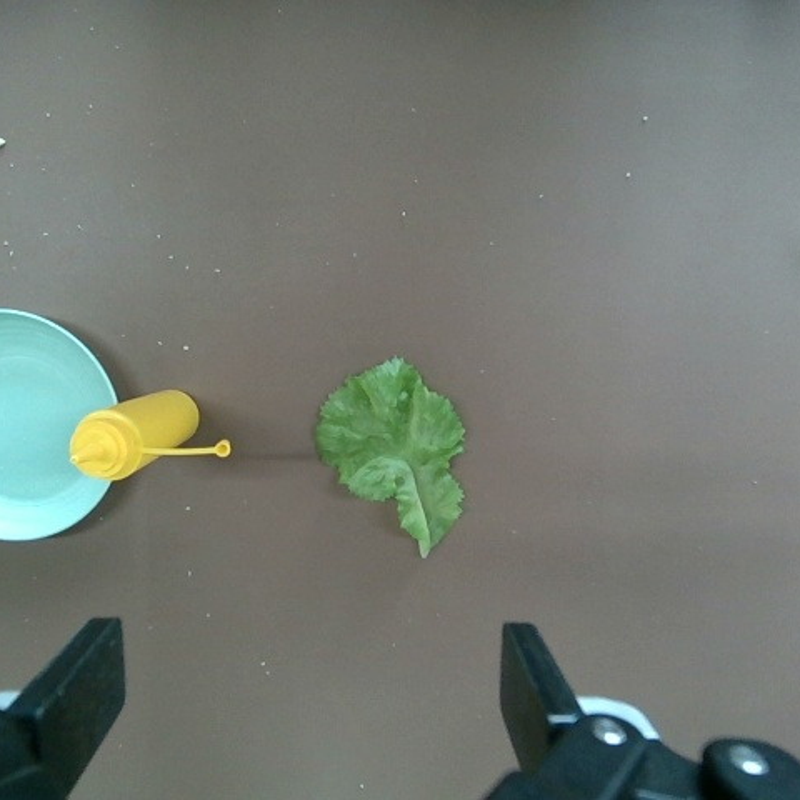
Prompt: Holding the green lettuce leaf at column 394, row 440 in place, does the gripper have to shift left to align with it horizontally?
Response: No

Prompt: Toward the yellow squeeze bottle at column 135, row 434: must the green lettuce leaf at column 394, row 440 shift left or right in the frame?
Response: Left

